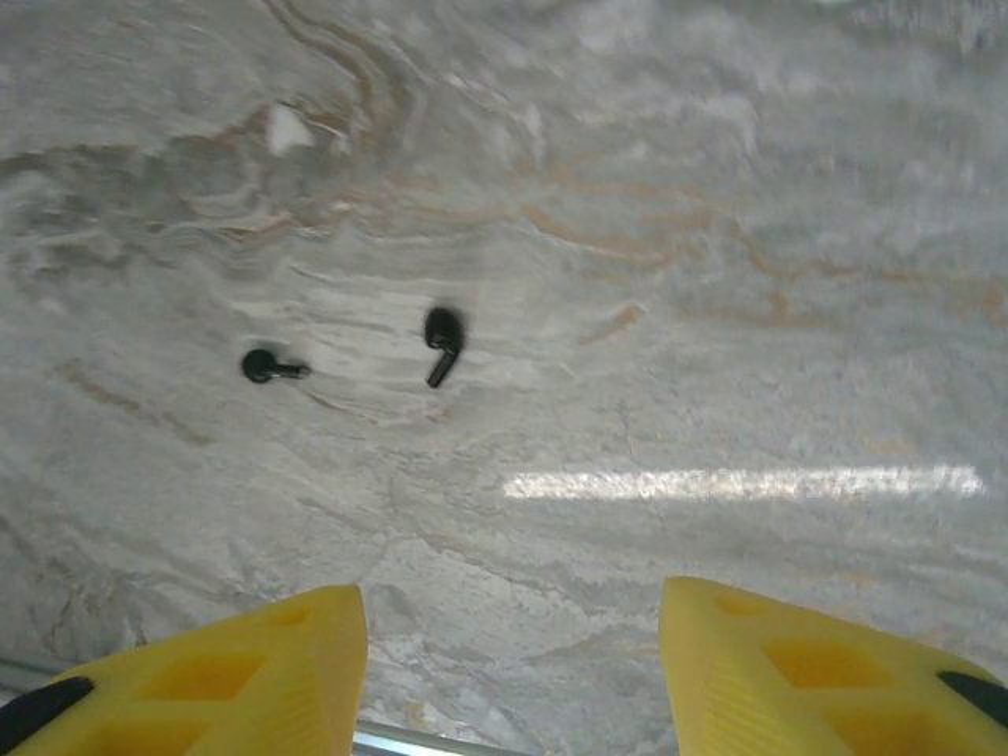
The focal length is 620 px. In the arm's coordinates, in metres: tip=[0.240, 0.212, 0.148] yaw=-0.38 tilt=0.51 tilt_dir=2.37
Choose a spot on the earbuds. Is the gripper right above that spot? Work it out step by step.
Earbuds: pixel (443, 339)
Spot straight below the gripper: (689, 395)
Gap right in the picture ≈ -0.087 m
Gap up in the picture ≈ 0.016 m
Picture right, in the arm's axes = (cos(yaw), sin(yaw)) = (cos(-0.38), sin(-0.38)) = (0.929, -0.371)
Picture up, in the arm's axes = (-sin(yaw), cos(yaw)) = (0.371, 0.929)
Move = gap right × picture right + gap up × picture up = -0.087 × (0.929, -0.371) + 0.016 × (0.371, 0.929) = (-0.075, 0.047) m
New position = tip + move = (0.240, 0.212) + (-0.075, 0.047) = (0.165, 0.259) m
Length of the move = √((-0.075)² + 0.047²) = 0.089 m
Lined up (within 0.02 m)? 0.089 ≥ 0.02, so no
